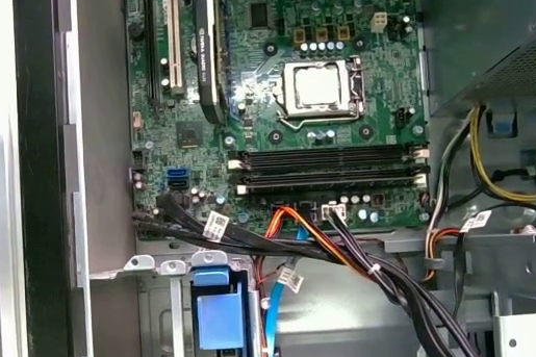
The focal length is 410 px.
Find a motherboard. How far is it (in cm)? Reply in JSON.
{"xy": [275, 97], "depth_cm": 34.1}
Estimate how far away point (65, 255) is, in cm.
18.4
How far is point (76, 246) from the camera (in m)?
0.189
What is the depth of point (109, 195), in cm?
28.5
